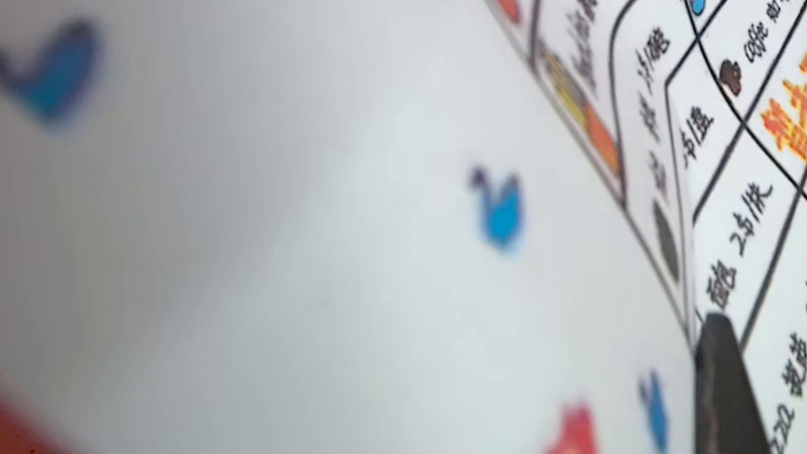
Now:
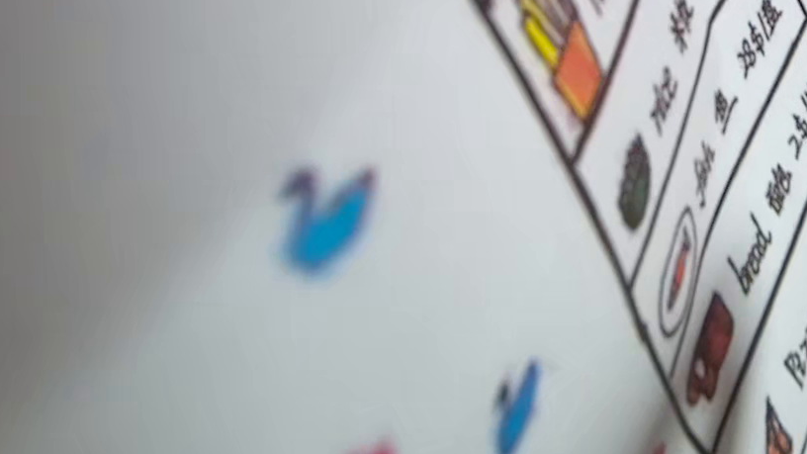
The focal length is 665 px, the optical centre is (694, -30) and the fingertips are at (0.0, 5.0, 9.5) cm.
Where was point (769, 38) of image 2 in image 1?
[701, 143]
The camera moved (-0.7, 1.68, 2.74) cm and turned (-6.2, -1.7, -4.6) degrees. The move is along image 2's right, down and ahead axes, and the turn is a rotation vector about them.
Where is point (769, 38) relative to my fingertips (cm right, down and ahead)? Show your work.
In image 1: (701, 143)
Lens distortion: small, but non-square pixels can throw off triangulation
Estimated depth ≈ 12.8 cm
Right of the camera = (x − centre x) × depth ÷ focal length = (769 − 694) × 12.8 ÷ 665 = 1.4 cm
Down from the camera = (y − centre y) × depth ÷ focal length = (38 − (-30)) × 12.8 ÷ 665 = 1.3 cm
Offset = (right, down, depth) − fingertips = (1.4, 1.3, 12.8) − (0.0, 5.0, 9.5) = (1.4, -3.7, 3.3) cm
Between the fingers? no
